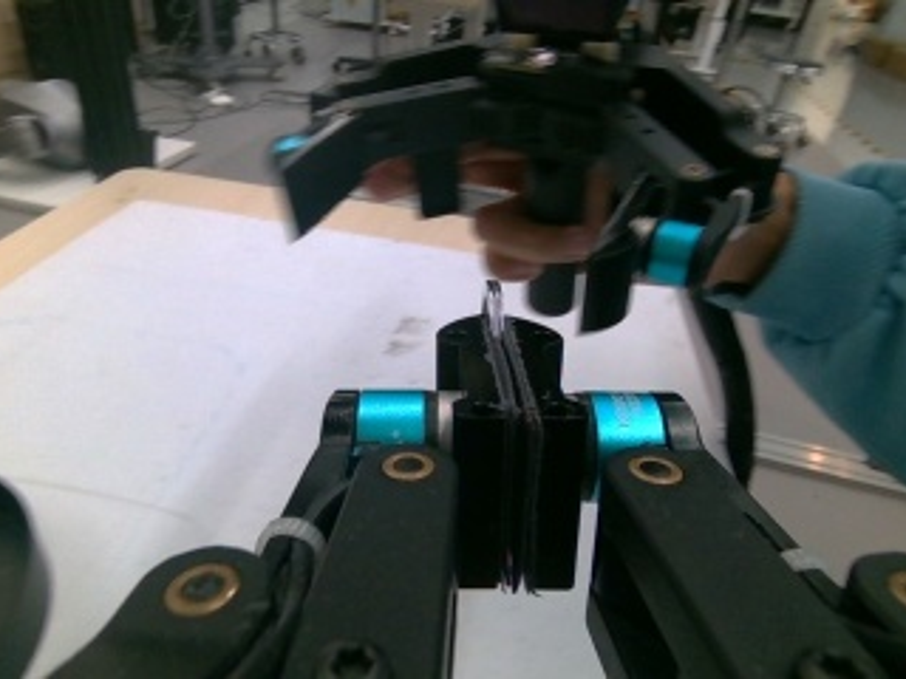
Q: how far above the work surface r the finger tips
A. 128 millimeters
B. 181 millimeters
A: B
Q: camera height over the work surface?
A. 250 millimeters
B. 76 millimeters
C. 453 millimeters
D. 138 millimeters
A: A
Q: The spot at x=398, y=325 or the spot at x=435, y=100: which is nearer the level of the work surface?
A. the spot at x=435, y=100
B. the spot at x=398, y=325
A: B
